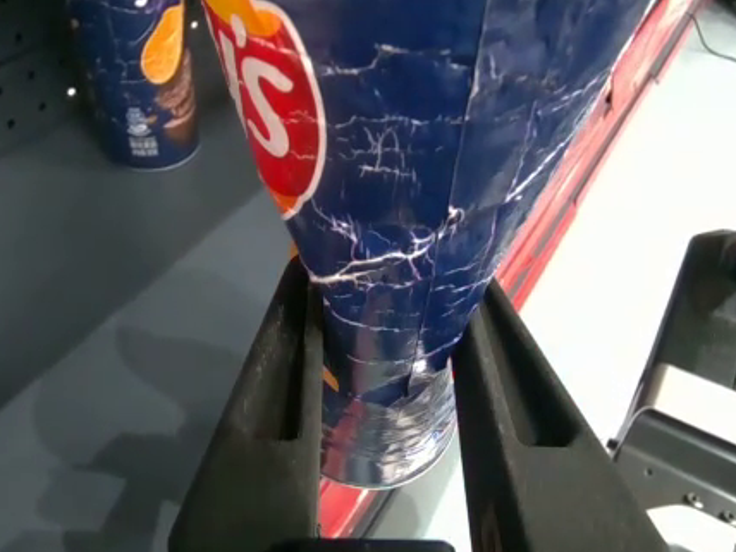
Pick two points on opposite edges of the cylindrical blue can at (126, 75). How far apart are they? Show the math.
Actual size ≈ 5.9 cm
Edges: (87, 80), (190, 69)
Apparent size = √((190 - 87)² + (80 - 69)²) = 104 px
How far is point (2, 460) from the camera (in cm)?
25.5
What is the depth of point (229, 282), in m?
0.333
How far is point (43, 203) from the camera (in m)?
0.348
